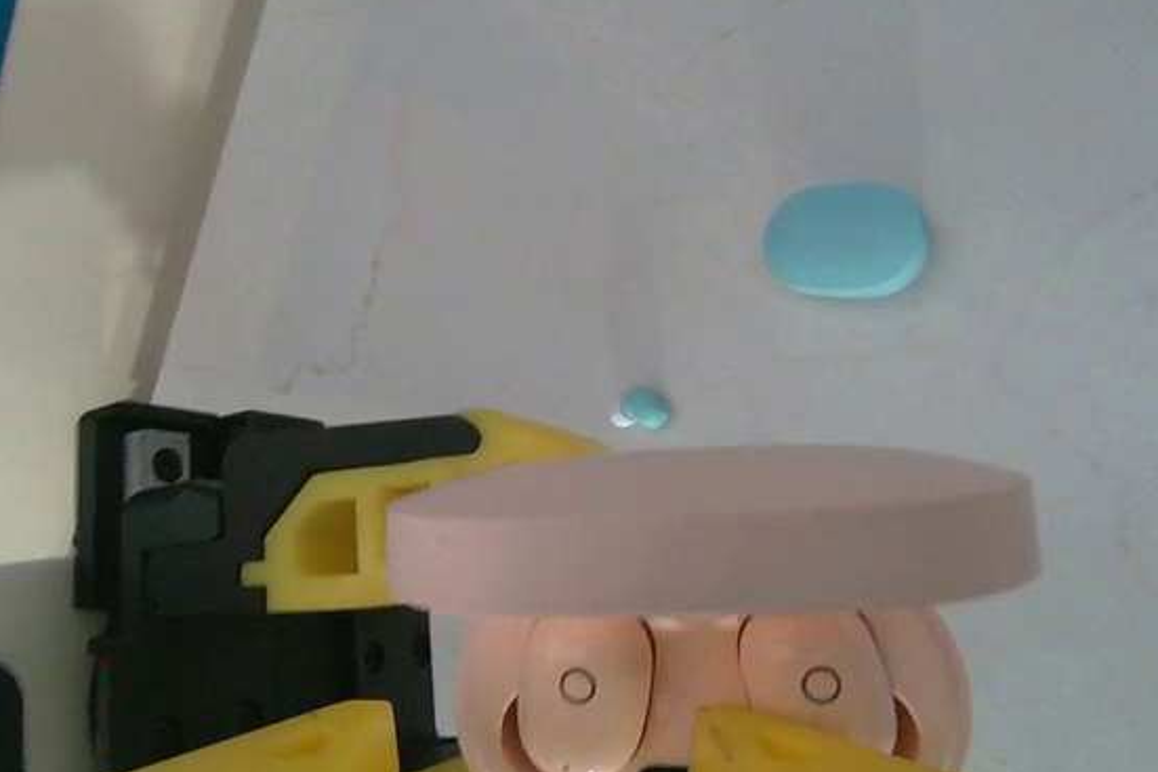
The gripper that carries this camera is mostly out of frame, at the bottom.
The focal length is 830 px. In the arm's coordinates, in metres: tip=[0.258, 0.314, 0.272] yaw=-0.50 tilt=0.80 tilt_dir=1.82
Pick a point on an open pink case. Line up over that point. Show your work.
Open pink case: pixel (705, 535)
Going straight down, the gripper lands at: (543, 742)
Offset right in the picture ≈ 0.030 m
Offset up in the picture ≈ 0.024 m
Picture right, in the arm's axes = (cos(yaw), sin(yaw)) = (cos(-0.50), sin(-0.50)) = (0.878, -0.479)
Picture up, in the arm's axes = (-sin(yaw), cos(yaw)) = (0.479, 0.878)
Move = offset right · picture right + offset up · picture up = 0.030 · (0.878, -0.479) + 0.024 · (0.479, 0.878) = (0.038, 0.007) m
New position = tip + move = (0.258, 0.314) + (0.038, 0.007) = (0.296, 0.321) m
Distance to move = √(0.038² + 0.007²) = 0.039 m
Already lined up (within 0.02 m)? 0.039 ≥ 0.02, so no
